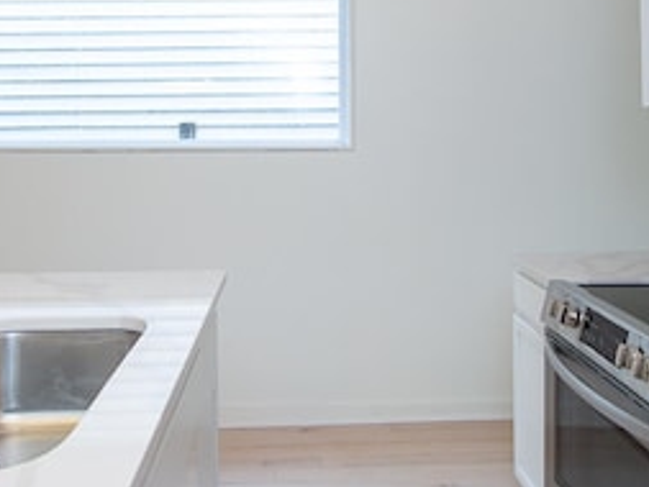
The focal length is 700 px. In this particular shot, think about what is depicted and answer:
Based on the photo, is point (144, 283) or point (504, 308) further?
point (504, 308)

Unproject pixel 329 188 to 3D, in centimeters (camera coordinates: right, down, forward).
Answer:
(1, -26, 306)

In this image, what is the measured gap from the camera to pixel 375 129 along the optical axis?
3022 millimetres

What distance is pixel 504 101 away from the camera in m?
3.05

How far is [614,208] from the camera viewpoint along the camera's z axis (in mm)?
3177

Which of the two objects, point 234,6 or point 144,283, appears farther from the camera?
point 234,6

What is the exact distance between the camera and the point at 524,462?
2401mm

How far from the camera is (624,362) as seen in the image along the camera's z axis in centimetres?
153

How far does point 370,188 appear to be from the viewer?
3.07 metres

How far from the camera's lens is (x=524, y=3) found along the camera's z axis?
9.79ft

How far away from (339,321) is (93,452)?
229cm

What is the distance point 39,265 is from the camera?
3.00m

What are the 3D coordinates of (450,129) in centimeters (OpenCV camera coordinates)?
(53, -51, 305)

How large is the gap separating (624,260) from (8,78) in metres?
2.55

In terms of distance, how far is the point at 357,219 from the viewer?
309 centimetres

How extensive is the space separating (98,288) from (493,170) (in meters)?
1.90

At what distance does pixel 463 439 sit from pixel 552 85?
1.53 meters

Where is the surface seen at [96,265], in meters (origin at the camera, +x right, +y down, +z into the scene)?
(-1.00, 0.08, 3.01)

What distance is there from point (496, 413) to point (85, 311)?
219 cm

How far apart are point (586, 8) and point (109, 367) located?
2.52 m
